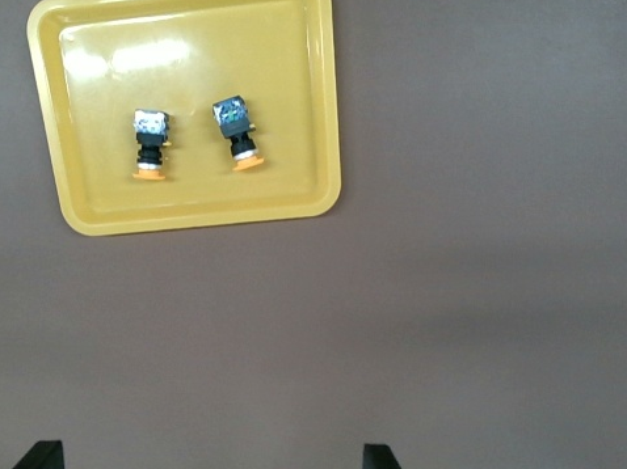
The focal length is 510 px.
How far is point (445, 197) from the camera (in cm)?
60.6
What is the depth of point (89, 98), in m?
0.60
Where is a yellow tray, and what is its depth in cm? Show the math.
Position in the image: (175, 49)
Edge pixels: (43, 116), (334, 89)
Apparent size = sqrt((334 - 43)**2 + (116 - 89)**2) = 292 px
Actual size ~ 33.3 cm
Depth = focal length * actual size / apparent size = 510 * 33.3 / 292 = 58.2 cm
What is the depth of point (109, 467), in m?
0.73
